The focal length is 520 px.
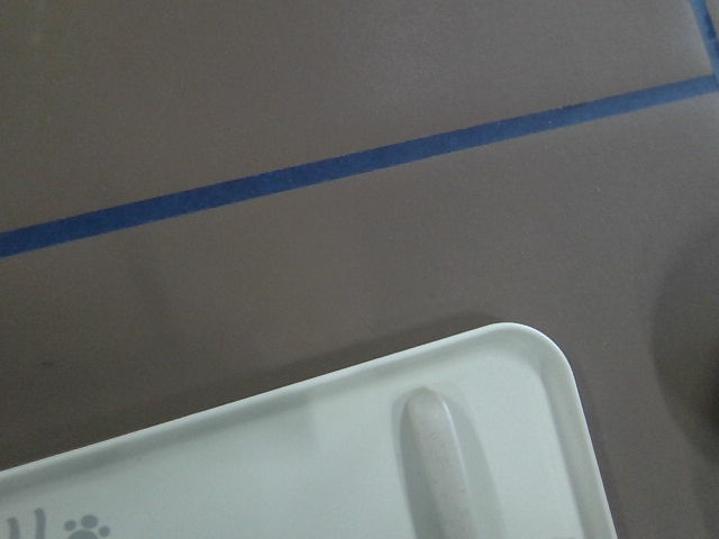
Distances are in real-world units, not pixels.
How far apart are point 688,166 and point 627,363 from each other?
10.8cm

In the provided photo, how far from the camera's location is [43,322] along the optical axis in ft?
0.681

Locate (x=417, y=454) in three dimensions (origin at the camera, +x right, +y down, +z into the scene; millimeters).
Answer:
(25, 80, 229)

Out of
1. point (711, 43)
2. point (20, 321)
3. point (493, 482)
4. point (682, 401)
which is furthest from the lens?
point (711, 43)

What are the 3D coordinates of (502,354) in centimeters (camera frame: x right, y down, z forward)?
(6.5, 3.7, 23.9)

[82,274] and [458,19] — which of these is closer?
[82,274]

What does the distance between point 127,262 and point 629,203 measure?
9.37 inches

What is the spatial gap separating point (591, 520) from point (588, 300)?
0.333ft

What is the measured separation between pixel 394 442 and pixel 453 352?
0.155 ft

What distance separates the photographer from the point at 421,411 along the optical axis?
23.0cm

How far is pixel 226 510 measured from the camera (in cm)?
21.2

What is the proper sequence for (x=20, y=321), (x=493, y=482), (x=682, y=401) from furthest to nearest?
(x=682, y=401) → (x=493, y=482) → (x=20, y=321)

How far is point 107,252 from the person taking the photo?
214 millimetres

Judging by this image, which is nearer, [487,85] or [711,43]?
[487,85]

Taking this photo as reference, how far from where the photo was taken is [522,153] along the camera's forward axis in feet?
0.832

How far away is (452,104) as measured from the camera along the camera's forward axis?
249mm

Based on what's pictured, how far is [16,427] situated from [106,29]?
167 millimetres

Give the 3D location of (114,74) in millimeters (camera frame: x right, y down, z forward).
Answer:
(-104, -84, 221)

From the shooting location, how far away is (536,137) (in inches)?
10.07

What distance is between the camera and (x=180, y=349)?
21.6cm

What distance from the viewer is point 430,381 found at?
23.3cm

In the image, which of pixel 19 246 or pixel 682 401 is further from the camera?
pixel 682 401

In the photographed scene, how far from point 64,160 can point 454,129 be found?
171 millimetres
